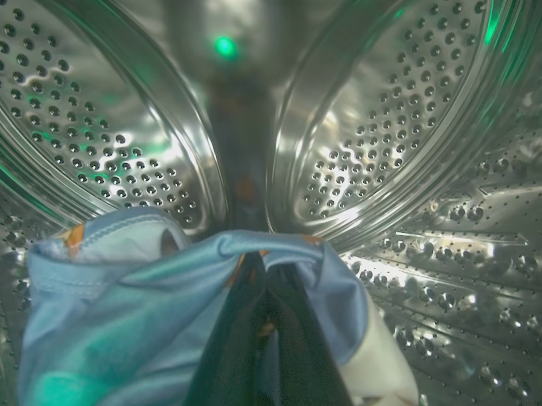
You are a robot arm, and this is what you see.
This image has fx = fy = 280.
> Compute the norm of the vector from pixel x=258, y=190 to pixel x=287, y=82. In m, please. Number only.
0.107
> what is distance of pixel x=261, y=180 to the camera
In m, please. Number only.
0.283
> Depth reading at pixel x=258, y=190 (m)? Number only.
0.287
